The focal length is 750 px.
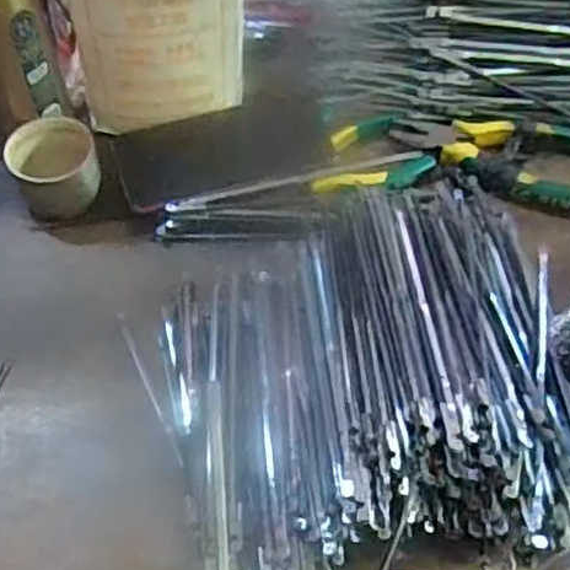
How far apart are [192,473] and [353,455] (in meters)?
0.10

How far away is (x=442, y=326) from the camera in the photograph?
441mm

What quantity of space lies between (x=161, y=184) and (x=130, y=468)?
0.26 metres

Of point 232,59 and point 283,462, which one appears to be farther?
point 232,59

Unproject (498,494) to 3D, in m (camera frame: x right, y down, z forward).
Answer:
(0.109, 0.109, 0.389)

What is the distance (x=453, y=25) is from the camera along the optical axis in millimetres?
608

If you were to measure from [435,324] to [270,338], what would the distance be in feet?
0.32

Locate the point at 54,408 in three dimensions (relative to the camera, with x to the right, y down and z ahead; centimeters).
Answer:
(-14.9, 8.0, 46.8)

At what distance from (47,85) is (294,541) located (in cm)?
35.7

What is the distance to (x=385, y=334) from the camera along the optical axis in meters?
0.43

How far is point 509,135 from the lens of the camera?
0.60 meters

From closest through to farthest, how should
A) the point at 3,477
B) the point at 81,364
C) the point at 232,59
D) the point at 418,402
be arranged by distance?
1. the point at 418,402
2. the point at 3,477
3. the point at 81,364
4. the point at 232,59

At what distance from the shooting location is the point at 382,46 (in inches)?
23.60

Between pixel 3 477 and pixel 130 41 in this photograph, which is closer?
pixel 3 477

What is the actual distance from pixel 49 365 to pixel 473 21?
400 millimetres

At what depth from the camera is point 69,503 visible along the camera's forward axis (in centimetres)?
43.4

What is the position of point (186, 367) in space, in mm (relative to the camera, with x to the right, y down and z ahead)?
(-64, 54, 478)

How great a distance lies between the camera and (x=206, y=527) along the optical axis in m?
0.41

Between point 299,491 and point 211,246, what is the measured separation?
202 mm

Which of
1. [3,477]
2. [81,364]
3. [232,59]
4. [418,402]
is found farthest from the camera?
[232,59]

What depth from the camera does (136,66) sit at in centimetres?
54.6

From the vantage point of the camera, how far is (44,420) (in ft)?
1.52
